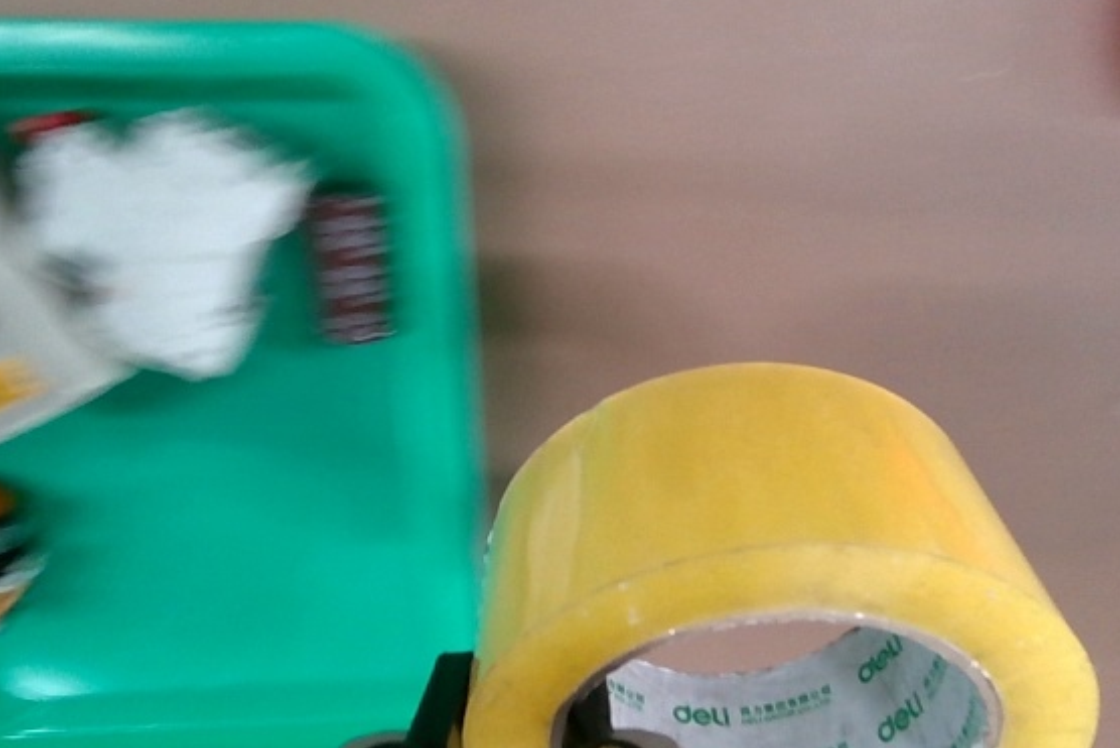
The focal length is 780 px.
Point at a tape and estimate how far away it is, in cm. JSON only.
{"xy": [754, 492], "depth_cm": 11.9}
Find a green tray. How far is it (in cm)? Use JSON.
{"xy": [252, 589], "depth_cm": 34.1}
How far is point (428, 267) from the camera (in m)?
0.257
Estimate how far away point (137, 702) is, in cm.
36.7
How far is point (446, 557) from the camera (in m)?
0.323
